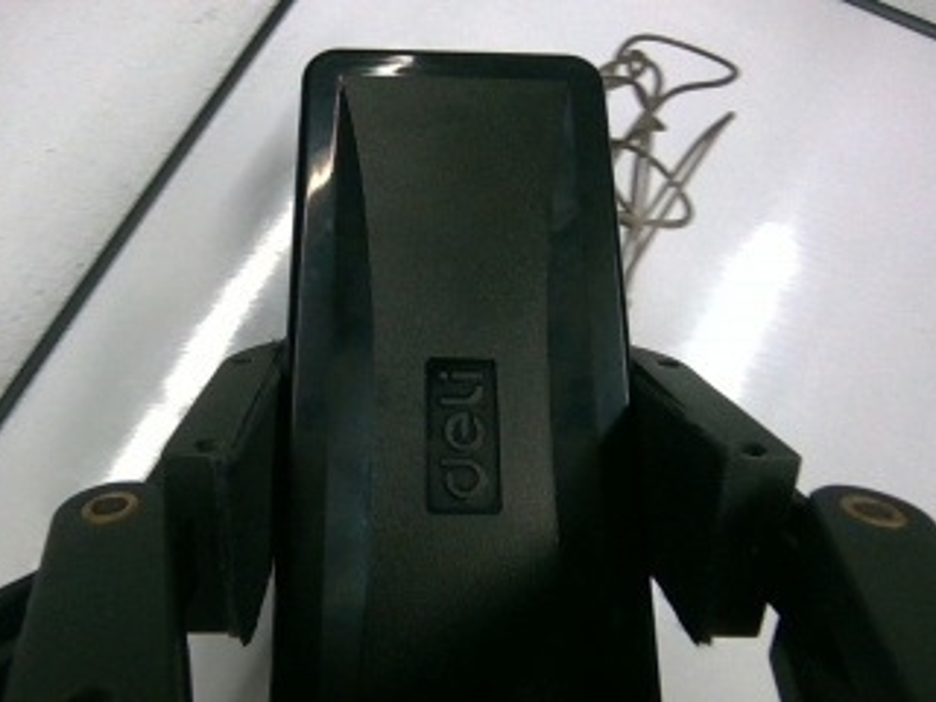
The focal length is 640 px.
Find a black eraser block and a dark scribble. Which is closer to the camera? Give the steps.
Black eraser block: at (451, 381), depth ≈ 7.9 cm
Dark scribble: at (650, 162), depth ≈ 13.1 cm
Comparison: 7.9 < 13.1
Closer: black eraser block
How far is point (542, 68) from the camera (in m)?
0.091
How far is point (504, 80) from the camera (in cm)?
9.1
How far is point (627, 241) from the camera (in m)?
0.127
